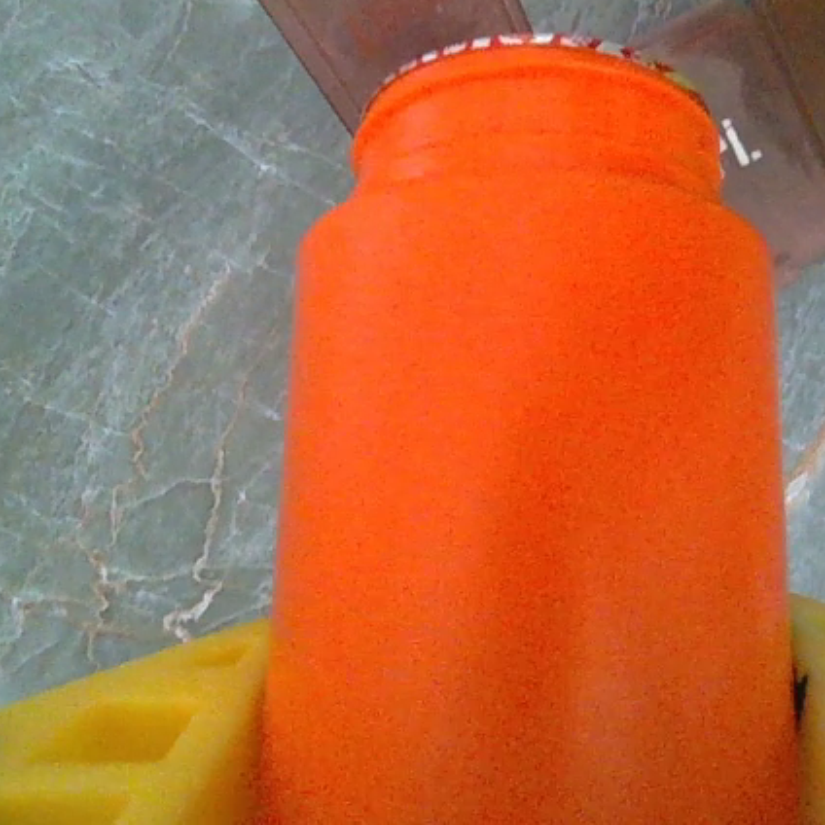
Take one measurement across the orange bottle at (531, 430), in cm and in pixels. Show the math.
Actual size ≈ 4.6 cm
Endpoints: (288, 430), (777, 430)
Apparent size = 777 - 288 = 489 px
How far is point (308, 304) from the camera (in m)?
0.07
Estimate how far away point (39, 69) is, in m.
0.13
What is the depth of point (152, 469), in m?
0.14
